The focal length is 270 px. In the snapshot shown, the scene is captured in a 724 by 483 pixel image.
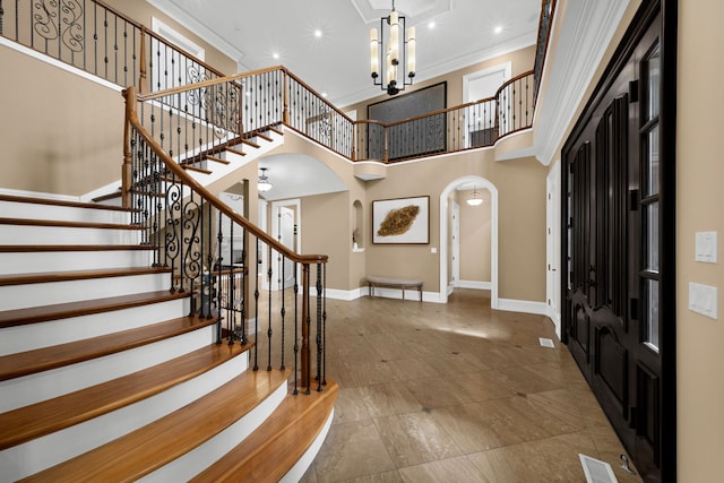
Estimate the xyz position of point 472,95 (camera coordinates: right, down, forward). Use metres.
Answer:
(2.88, -3.81, 7.16)

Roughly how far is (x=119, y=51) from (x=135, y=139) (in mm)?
2816

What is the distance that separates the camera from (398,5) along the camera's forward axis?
480cm

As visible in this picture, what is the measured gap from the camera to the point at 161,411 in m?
1.43

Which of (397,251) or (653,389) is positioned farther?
(397,251)

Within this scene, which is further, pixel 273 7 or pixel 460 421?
pixel 273 7

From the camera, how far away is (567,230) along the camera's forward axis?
11.2 feet

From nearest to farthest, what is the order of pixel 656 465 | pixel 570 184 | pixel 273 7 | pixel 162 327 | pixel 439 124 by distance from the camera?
1. pixel 656 465
2. pixel 162 327
3. pixel 570 184
4. pixel 273 7
5. pixel 439 124

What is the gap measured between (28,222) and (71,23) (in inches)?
125

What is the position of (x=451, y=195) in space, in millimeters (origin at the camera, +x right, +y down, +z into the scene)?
(2160, -1114, 6582)

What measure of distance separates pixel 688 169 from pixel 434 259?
16.1 ft

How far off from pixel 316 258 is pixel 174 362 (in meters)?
1.07

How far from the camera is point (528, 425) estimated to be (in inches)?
76.6

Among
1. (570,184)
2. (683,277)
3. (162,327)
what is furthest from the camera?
(570,184)

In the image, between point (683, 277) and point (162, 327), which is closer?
point (683, 277)

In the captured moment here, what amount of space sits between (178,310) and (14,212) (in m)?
1.61

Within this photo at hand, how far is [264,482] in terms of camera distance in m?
1.31

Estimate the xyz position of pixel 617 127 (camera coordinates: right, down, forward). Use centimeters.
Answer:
(173, -78, 186)

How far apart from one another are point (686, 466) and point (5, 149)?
560cm

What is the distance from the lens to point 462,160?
5648mm

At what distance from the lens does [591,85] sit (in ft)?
7.81

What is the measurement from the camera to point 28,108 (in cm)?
293

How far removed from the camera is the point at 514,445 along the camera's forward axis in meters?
1.77
